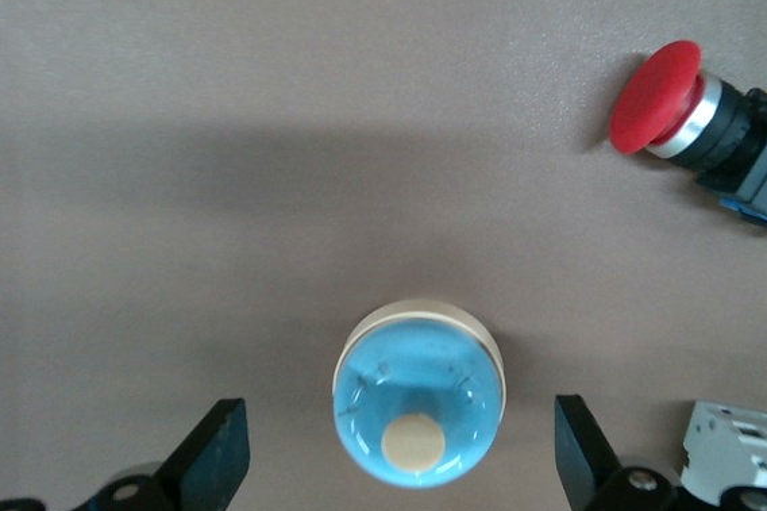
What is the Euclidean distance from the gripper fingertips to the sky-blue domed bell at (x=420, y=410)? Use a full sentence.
The separation between the fingertips and the sky-blue domed bell at (x=420, y=410) measures 7 millimetres.
